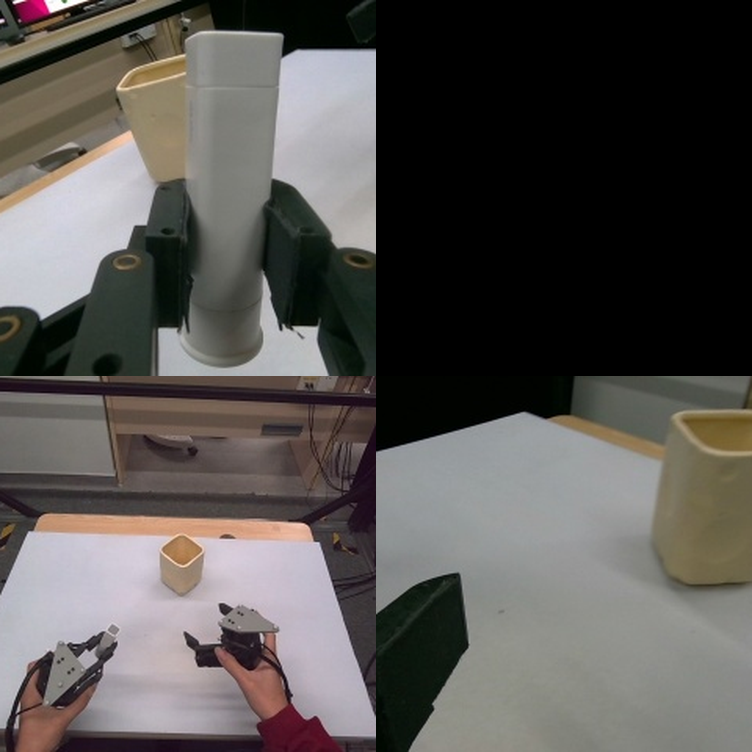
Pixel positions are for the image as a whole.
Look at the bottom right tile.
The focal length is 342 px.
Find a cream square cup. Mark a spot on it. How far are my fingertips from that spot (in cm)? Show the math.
Where the fingertips would meet: pixel (615, 583), depth ~ 11.2 cm
Cream square cup: pixel (733, 494), depth ~ 20.5 cm
Forward = object depth - fingertip depth = 20.5 - 11.2 = 9.3 cm
Right of the fingertips ~ 7.9 cm
Down from the fingertips ~ -4.8 cm
Distance = sqrt(forward**2 + right**2 + down**2) = sqrt(9.3**2 + 7.9**2 + (-4.8)**2) = 13.1 cm
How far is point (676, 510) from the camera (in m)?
0.23
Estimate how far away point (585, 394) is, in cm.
169.3
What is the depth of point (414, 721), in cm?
6.8
